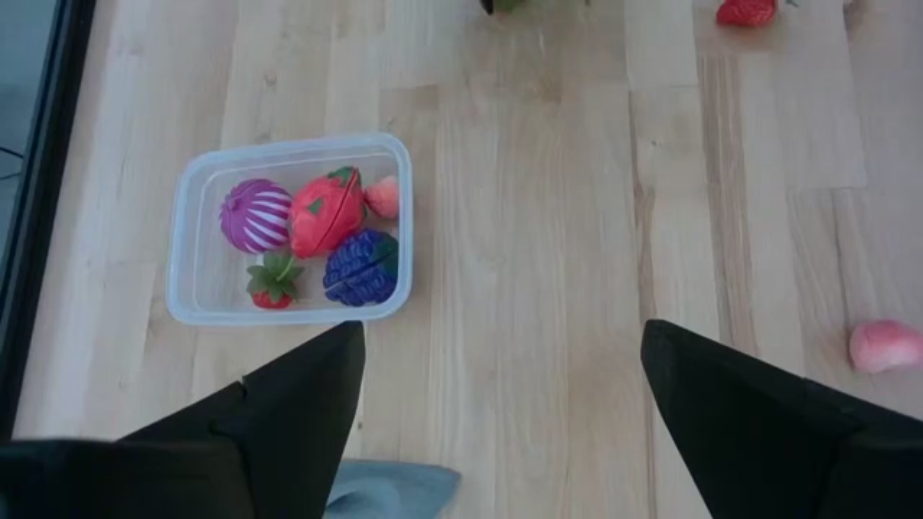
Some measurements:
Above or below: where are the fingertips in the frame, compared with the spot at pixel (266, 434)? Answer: The fingertips appear above the spot at pixel (266, 434) in the frame.
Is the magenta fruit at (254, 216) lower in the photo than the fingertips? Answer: No.
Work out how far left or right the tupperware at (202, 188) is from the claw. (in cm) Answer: From here, 20.0 centimetres left.
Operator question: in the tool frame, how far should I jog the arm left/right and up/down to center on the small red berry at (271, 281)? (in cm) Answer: It's 14.5 centimetres left and 6.7 centimetres down.
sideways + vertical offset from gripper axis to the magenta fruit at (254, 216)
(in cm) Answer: Go 15.8 centimetres left and 2.5 centimetres down.
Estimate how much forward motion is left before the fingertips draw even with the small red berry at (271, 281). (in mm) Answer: Roughly 203 millimetres.
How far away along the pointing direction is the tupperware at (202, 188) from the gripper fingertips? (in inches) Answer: I'd say 9.3 inches.
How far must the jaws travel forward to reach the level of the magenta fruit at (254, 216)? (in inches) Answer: 8.7 inches or so.
